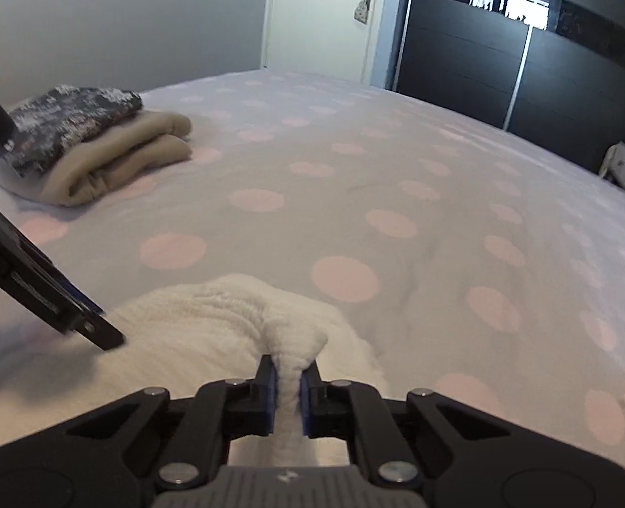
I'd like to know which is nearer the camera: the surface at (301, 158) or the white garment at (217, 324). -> white garment at (217, 324)
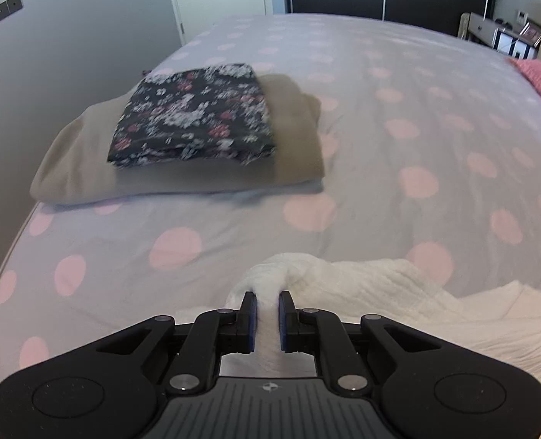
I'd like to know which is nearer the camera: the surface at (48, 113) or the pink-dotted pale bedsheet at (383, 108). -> pink-dotted pale bedsheet at (383, 108)
